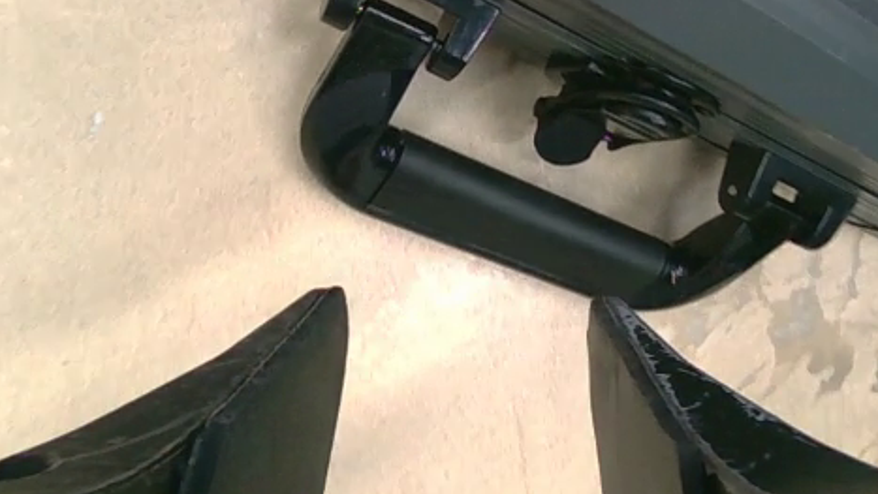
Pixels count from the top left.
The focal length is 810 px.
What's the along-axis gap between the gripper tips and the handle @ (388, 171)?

6 centimeters

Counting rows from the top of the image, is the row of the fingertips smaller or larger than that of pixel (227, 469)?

smaller

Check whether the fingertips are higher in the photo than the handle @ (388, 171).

no

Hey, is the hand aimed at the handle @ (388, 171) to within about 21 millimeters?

no

